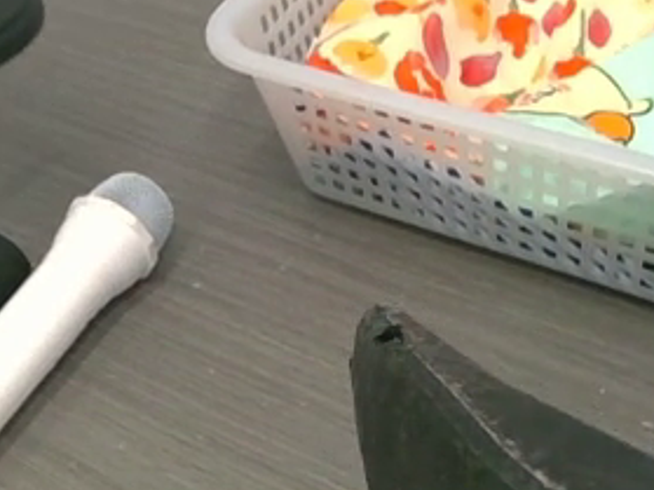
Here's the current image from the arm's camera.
[request] Depth to the surface at (312,26), please. Use m.
[reply] 0.527 m.
[request] Depth to the surface at (214,22), please. Use m.
[reply] 0.465 m.
[request] Depth to the surface at (99,76), please. Use m.
[reply] 0.621 m.
[request] Depth to the surface at (195,158), please. Use m.
[reply] 0.558 m.
[request] Depth to the surface at (118,80), please. Use m.
[reply] 0.615 m.
[request] Depth to the surface at (184,392), please. Use m.
[reply] 0.442 m.
[request] Depth reading at the surface at (486,174)? Use m.
[reply] 0.436 m.
[request] Taking depth into account, what's the distance between the surface at (312,26) and the surface at (99,76)? Use m.
[reply] 0.165 m.
